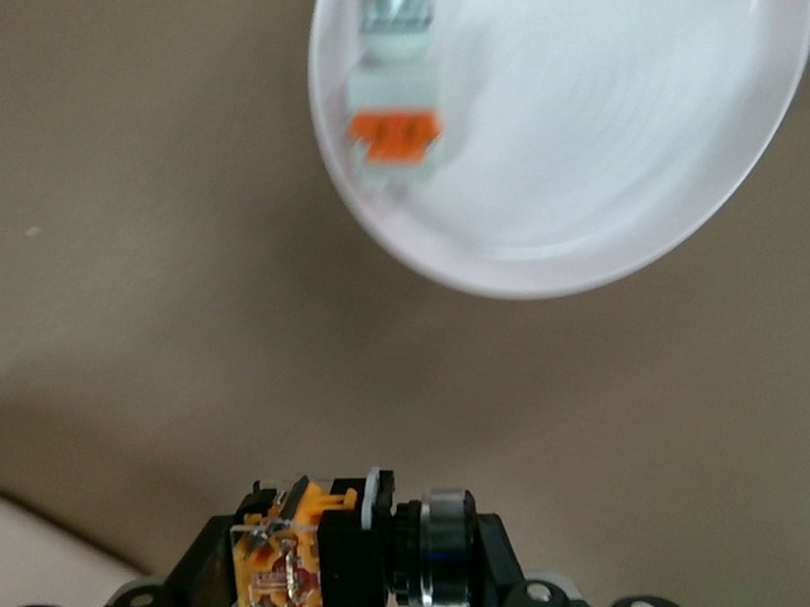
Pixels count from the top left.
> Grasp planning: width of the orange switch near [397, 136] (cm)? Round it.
2 cm.
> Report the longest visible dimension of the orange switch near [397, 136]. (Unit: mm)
35 mm.
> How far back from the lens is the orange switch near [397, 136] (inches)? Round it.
8 in.
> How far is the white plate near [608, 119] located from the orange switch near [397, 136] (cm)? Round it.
9 cm.
